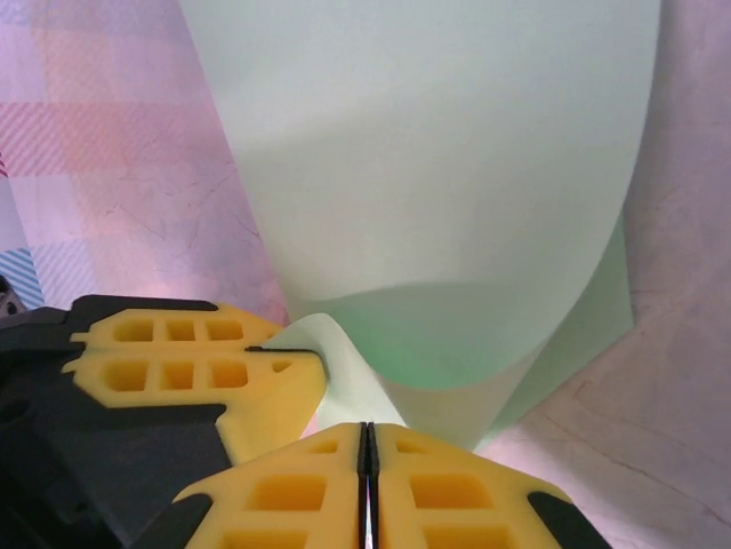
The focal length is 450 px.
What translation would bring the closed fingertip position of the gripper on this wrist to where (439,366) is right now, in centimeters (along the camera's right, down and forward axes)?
(1.7, -1.4, 1.3)

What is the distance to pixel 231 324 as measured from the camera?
134 mm

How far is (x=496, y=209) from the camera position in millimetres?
85

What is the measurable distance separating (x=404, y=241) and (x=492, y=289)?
24 mm

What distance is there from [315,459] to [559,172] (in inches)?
2.46

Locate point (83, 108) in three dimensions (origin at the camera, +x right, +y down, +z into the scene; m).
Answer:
(-0.154, -0.093, 0.247)

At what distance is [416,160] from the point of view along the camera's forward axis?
0.096m

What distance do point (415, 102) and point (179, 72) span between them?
0.358 ft

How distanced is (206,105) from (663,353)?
148mm

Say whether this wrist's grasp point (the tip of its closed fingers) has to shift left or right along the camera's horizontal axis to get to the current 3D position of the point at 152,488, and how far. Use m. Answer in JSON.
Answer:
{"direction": "left", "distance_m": 0.050}

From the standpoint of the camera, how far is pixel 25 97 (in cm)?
34.1

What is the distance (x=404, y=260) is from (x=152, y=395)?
2.60 inches

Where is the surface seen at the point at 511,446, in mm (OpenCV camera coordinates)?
(33, 37, 97)

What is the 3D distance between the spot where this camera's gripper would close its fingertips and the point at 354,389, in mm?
39

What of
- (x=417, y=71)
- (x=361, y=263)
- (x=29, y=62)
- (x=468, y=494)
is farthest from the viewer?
(x=29, y=62)

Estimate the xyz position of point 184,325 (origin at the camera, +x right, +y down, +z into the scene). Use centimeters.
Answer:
(-5.1, 1.4, 13.0)

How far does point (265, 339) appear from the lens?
0.130m

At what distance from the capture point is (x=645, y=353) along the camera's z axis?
0.239 feet

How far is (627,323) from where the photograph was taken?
7.4 cm

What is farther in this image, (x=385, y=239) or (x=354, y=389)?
(x=354, y=389)

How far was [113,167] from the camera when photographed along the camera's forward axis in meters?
0.236

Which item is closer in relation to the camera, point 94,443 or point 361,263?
point 94,443

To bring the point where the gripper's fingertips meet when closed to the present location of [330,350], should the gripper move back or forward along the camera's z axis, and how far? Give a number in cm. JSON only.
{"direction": "forward", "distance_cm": 3.8}

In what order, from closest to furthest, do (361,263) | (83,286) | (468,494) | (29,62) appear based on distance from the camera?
(468,494)
(361,263)
(29,62)
(83,286)

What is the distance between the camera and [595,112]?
6.9 cm

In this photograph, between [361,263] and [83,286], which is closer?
[361,263]
